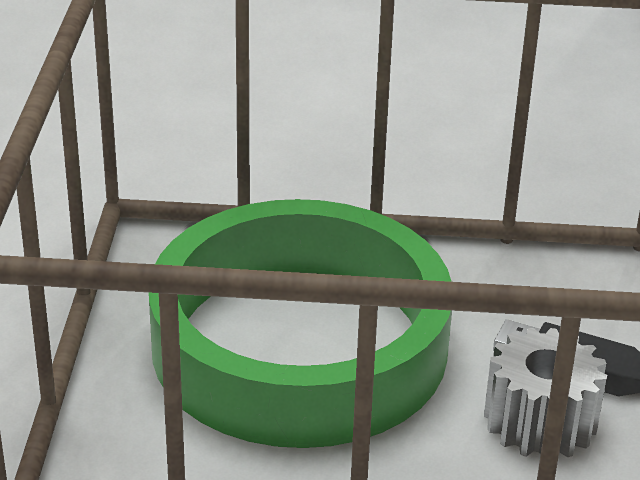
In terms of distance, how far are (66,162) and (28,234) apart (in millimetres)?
54

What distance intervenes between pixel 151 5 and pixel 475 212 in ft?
0.67

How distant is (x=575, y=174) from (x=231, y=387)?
0.19 meters

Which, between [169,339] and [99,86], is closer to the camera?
[169,339]

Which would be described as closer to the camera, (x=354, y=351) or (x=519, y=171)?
(x=354, y=351)

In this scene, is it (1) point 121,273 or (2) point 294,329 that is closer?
(1) point 121,273

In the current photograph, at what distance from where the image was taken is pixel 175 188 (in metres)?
0.54

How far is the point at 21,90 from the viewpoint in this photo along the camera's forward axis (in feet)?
1.94

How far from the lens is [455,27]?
643mm

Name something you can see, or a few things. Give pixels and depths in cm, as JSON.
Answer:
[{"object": "gear", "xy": [530, 388], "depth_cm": 41.8}]

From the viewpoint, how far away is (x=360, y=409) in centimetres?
35.2

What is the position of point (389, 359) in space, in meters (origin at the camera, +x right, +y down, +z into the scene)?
(0.020, 0.034, 0.424)

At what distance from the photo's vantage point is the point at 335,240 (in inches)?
19.15

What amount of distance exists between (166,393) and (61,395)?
91 mm

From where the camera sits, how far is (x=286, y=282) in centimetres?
33.1

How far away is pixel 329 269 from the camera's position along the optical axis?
0.49m

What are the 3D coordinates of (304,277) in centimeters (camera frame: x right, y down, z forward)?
(-0.4, 0.8, 33.2)

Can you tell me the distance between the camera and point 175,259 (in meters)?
0.46
